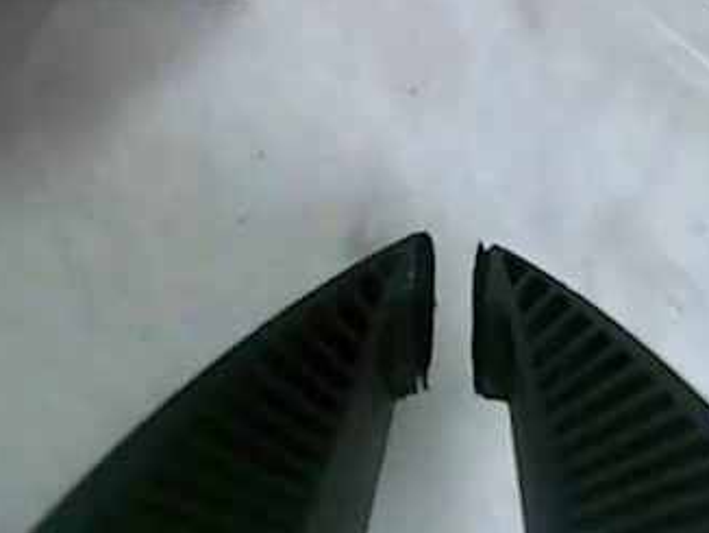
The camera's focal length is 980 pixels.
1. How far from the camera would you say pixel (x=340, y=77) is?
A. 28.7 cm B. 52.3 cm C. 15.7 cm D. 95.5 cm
C
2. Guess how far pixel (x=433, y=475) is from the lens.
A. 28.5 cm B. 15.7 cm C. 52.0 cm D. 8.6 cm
B
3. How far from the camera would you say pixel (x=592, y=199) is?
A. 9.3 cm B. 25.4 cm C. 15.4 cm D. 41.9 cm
C
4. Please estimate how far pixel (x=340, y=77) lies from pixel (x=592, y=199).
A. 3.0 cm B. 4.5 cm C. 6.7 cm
B
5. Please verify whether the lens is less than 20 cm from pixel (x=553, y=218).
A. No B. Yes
B
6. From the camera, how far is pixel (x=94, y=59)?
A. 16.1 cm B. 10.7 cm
A
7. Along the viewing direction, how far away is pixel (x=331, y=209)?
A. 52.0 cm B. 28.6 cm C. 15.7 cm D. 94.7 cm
C
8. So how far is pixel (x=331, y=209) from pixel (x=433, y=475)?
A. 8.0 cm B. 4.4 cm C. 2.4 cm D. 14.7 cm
B
